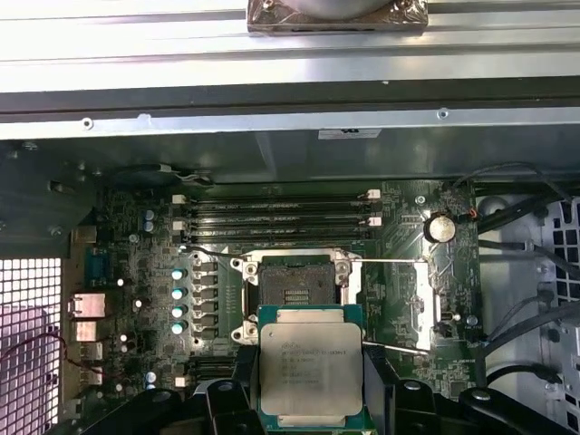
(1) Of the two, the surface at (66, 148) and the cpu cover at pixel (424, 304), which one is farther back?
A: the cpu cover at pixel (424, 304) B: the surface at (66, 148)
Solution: A
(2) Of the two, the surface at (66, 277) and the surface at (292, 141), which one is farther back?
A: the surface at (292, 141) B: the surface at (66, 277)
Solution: B
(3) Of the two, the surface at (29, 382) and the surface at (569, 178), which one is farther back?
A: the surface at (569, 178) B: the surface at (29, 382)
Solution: A
